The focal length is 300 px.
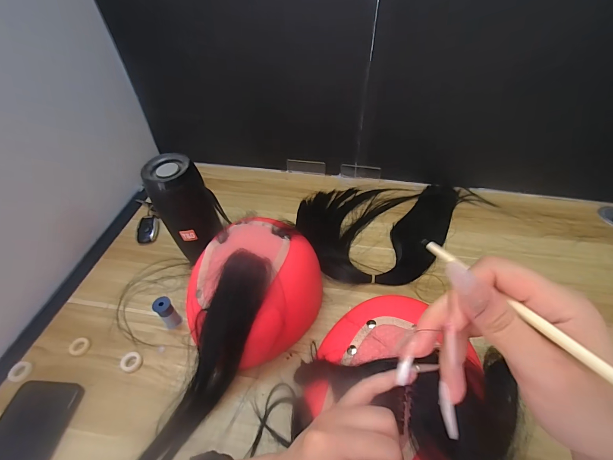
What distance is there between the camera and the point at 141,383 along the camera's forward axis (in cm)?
36.7

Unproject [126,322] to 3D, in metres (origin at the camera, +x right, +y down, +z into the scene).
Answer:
(-0.251, 0.129, 0.417)

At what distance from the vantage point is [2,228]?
0.352 metres

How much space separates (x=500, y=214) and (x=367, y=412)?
0.493m

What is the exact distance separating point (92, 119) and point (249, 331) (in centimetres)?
44.5

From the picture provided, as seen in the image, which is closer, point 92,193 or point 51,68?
point 51,68

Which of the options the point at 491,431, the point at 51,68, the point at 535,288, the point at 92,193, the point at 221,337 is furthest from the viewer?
the point at 92,193

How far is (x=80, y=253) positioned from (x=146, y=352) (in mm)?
230

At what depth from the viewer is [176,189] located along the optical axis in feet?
1.201

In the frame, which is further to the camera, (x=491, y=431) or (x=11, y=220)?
(x=11, y=220)

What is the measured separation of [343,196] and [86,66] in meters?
0.472

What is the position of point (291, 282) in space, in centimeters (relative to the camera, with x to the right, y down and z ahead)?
(-1.7, 6.1, 34.4)

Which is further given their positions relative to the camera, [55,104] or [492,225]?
[492,225]

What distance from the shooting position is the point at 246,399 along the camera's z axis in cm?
34.9

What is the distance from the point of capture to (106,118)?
521mm

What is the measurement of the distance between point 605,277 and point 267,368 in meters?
0.525

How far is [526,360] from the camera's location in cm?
14.6

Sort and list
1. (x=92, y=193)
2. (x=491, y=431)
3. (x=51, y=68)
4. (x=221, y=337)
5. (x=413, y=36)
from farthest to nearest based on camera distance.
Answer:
(x=413, y=36) > (x=92, y=193) > (x=51, y=68) > (x=221, y=337) > (x=491, y=431)

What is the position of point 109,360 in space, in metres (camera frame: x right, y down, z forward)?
(-0.253, 0.168, 0.385)

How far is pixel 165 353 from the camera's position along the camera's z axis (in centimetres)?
39.0

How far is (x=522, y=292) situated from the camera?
0.503 ft

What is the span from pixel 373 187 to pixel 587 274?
1.207ft

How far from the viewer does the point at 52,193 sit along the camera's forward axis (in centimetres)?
43.1
